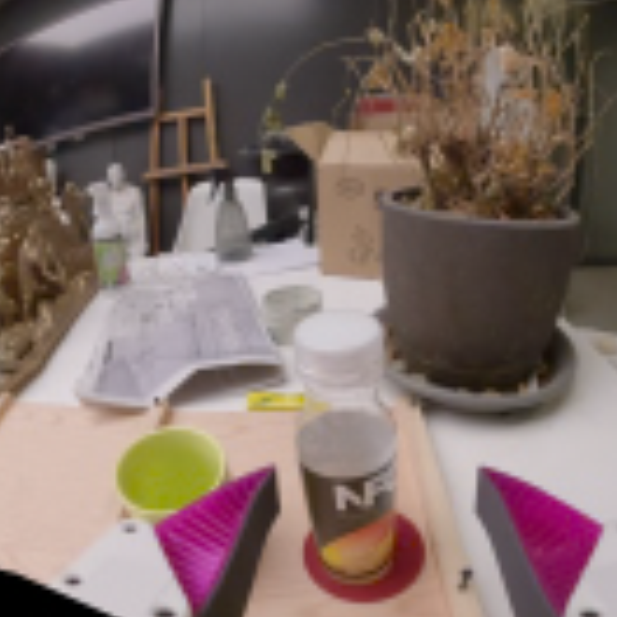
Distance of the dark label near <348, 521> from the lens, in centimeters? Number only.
19.9
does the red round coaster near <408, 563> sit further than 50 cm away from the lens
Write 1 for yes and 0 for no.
0
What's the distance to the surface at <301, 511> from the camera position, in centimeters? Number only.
30.5
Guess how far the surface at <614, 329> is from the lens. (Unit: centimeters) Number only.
194.0
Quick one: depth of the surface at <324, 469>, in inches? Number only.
7.4
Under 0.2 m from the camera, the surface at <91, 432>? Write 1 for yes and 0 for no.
0
